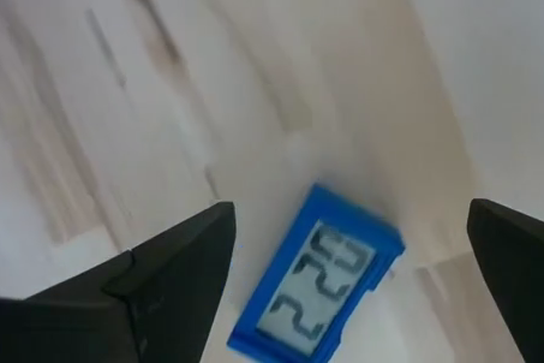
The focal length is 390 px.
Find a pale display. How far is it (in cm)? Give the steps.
Position in the image: (314, 290)
Edges: (288, 273), (343, 305)
Apparent span = sqrt((343 - 288)**2 + (305 - 273)**2) = 64 px
Real span ~ 2.2 cm
Depth = focal length * real span / apparent span = 390 * 2.2 / 64 = 13.4 cm
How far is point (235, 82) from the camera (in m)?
0.134
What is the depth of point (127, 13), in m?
0.132
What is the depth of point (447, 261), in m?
0.142
